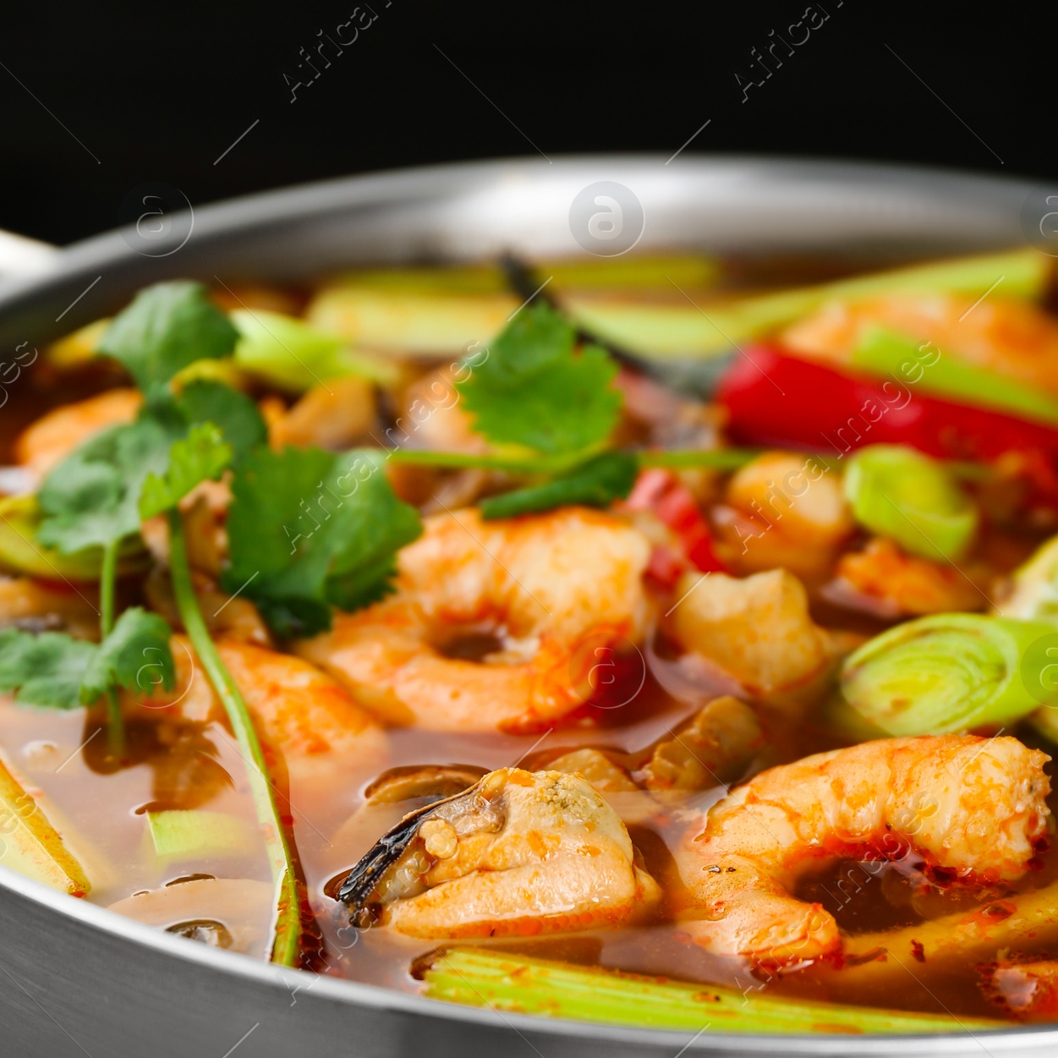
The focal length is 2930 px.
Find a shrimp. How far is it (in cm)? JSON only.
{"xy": [499, 607], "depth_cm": 34.9}
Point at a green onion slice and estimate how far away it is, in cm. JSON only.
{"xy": [911, 501], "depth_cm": 36.7}
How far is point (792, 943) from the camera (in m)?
0.291
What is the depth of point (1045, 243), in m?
0.405
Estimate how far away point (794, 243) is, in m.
0.417
